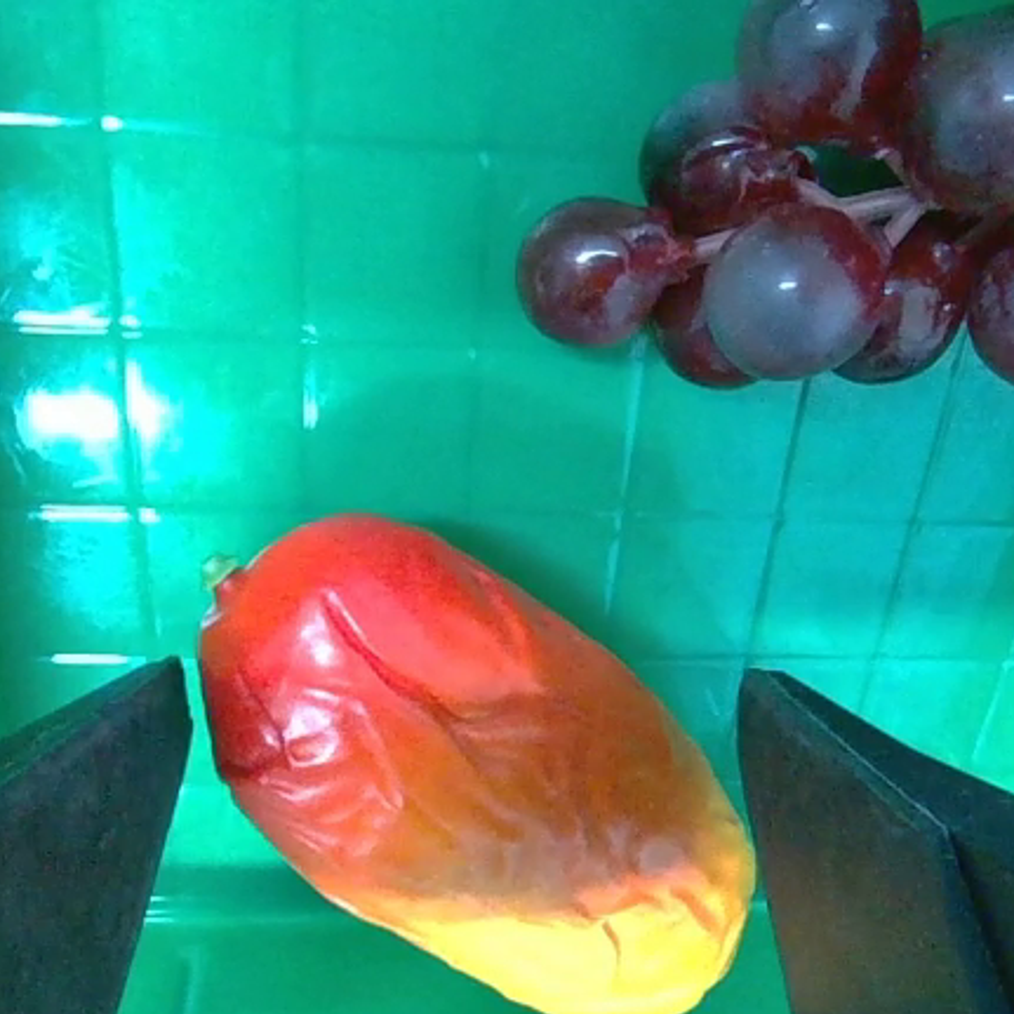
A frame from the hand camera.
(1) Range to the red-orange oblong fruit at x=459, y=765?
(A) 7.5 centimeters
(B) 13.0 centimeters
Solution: B
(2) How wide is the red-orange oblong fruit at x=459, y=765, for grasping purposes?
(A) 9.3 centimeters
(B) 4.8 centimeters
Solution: B
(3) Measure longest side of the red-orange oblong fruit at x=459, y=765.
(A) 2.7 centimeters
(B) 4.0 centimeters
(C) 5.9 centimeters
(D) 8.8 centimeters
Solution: D
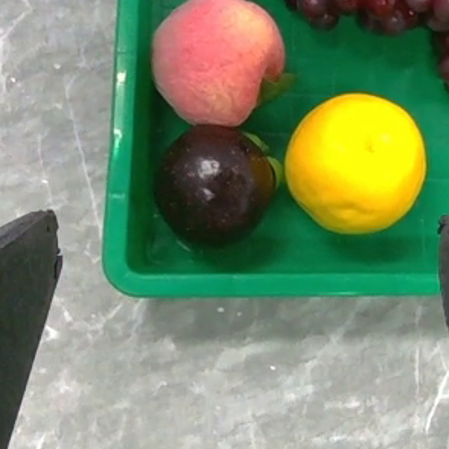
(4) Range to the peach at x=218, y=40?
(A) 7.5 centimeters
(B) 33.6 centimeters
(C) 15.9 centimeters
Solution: B
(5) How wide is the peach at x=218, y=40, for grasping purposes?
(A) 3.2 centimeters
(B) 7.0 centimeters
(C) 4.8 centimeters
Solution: B
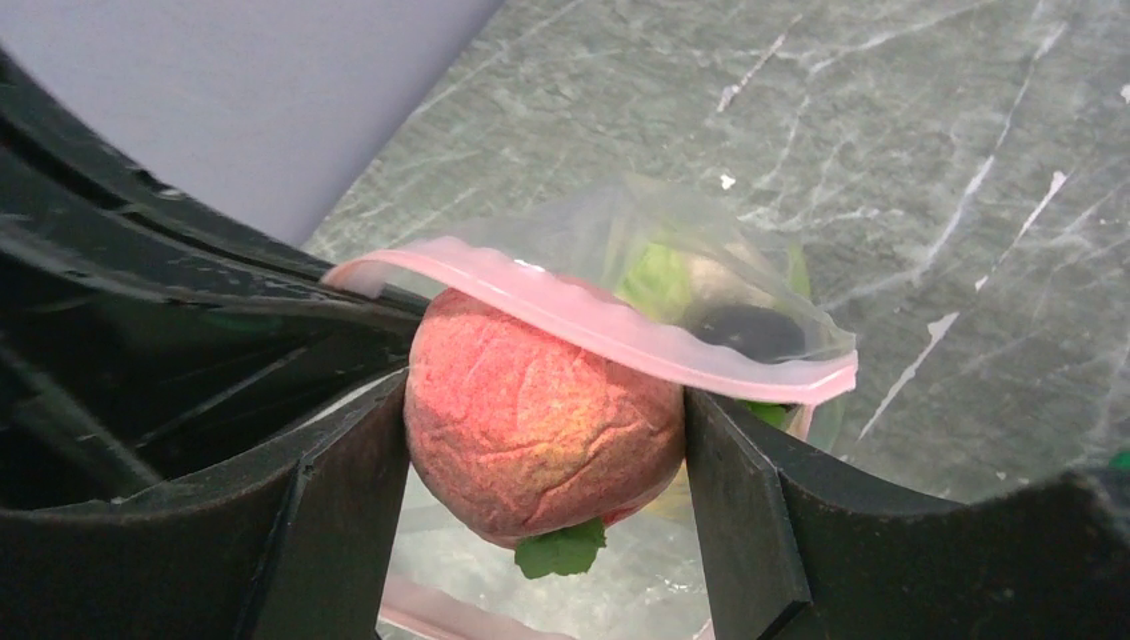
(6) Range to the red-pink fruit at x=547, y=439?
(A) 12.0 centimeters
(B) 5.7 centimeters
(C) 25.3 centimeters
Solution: A
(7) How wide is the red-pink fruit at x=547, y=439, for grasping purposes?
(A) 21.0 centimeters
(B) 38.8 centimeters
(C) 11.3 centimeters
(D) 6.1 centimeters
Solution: D
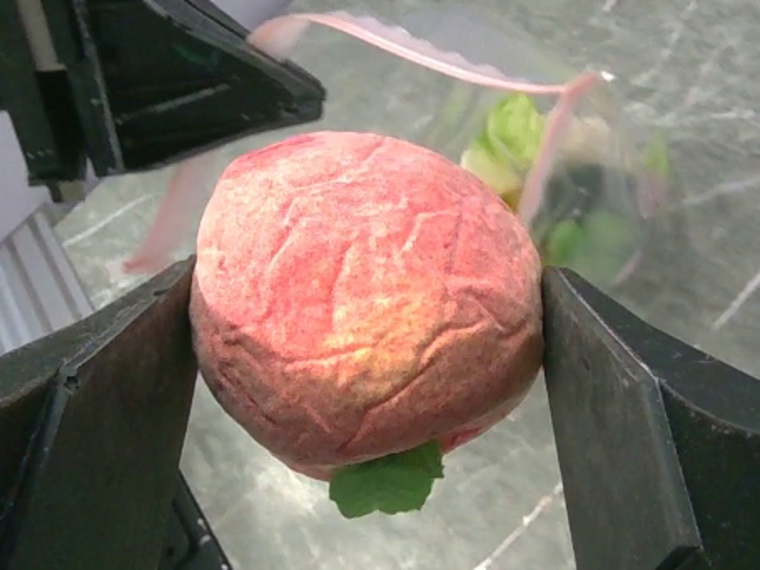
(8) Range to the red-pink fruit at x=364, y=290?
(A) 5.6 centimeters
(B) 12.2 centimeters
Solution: B
